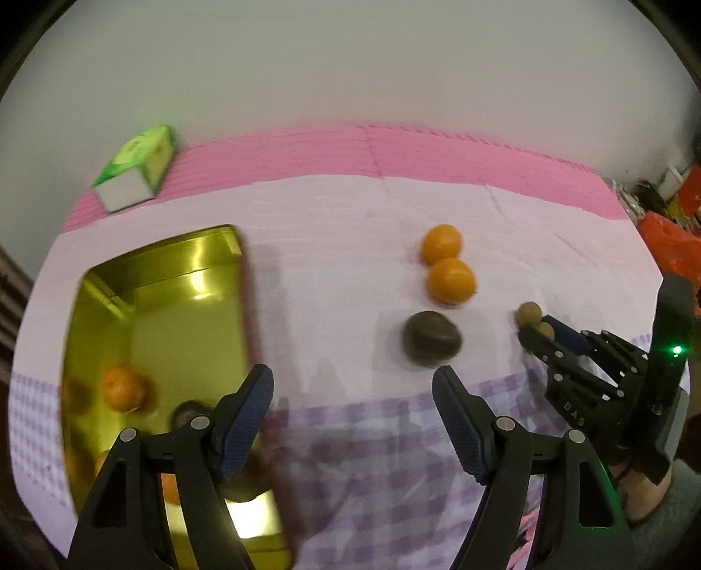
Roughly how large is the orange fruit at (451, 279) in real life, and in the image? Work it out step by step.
Real size ≈ 3.6 cm
Endpoints: (451, 258), (451, 304)
Size in pixels = 304 − 258 = 46 px
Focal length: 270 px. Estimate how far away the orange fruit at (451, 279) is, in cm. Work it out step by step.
Distance from the camera = focal length × real size ÷ size in pixels = 270 × 3.6 ÷ 46 = 21.1 cm
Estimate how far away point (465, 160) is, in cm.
33.9
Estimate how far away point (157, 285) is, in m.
0.204
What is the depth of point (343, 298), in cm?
21.2
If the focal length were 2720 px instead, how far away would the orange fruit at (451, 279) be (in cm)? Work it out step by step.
Distance from the camera = focal length × real size ÷ size in pixels = 2720 × 3.6 ÷ 46 = 212.9 cm
